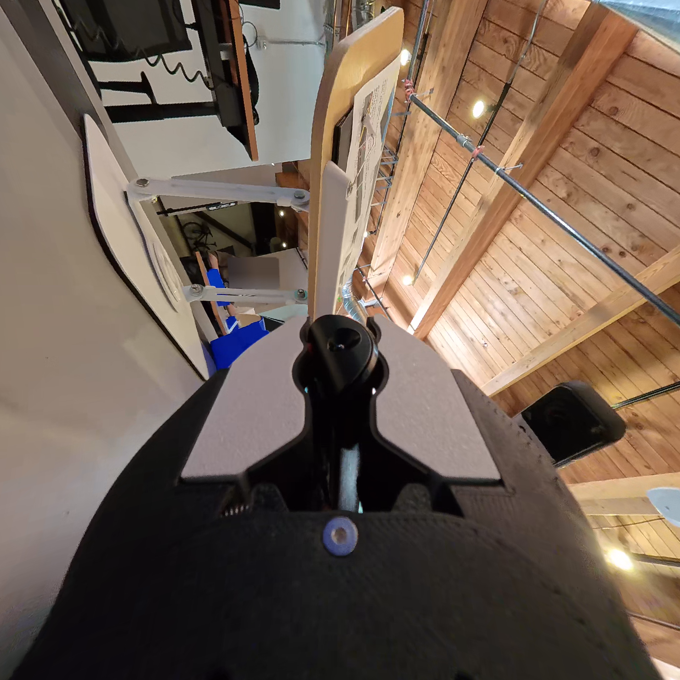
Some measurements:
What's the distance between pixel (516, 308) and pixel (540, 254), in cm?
about 59 cm
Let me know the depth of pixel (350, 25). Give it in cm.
about 296 cm
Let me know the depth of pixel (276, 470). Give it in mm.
about 67 mm
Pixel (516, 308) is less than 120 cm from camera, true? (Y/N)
N
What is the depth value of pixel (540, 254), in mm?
about 2571 mm
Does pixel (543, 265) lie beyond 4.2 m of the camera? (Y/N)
N
